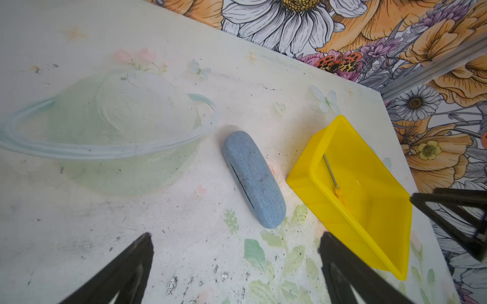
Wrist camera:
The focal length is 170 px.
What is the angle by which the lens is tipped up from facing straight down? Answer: 33°
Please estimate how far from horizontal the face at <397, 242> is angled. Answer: 86°
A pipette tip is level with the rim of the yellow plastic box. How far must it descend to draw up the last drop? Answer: 7.2 centimeters
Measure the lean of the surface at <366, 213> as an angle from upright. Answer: 88°
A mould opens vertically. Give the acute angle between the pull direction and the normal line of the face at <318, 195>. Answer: 86°
